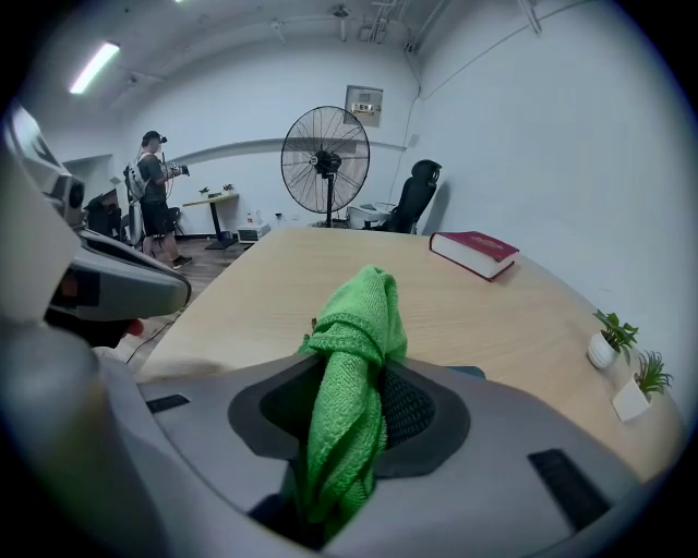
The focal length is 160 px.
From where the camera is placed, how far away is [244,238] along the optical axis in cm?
221.4

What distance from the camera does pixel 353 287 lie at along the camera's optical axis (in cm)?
10.4

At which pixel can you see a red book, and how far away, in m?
[477,251], 0.299 m

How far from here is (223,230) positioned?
2.33m

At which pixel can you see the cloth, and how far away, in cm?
(351, 370), 6.9 cm

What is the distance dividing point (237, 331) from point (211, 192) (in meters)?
3.14

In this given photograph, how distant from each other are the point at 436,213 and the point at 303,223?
180.7 cm

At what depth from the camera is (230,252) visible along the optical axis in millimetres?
2001

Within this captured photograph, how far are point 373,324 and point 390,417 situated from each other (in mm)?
50

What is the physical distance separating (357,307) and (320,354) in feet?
0.12

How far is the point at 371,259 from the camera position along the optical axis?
322 millimetres

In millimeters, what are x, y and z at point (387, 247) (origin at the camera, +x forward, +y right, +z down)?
(391, 87, -62)

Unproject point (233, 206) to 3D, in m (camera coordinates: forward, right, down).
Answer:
(2.166, -1.838, -1.051)

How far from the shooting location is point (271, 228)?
2382 millimetres

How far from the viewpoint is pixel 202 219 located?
2.15 meters

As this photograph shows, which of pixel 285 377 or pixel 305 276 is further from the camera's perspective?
pixel 305 276

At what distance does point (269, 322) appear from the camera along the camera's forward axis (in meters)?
0.17

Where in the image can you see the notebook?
(472, 372)

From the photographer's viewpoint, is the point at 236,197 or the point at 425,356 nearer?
the point at 425,356

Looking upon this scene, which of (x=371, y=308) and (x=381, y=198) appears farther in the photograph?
(x=381, y=198)
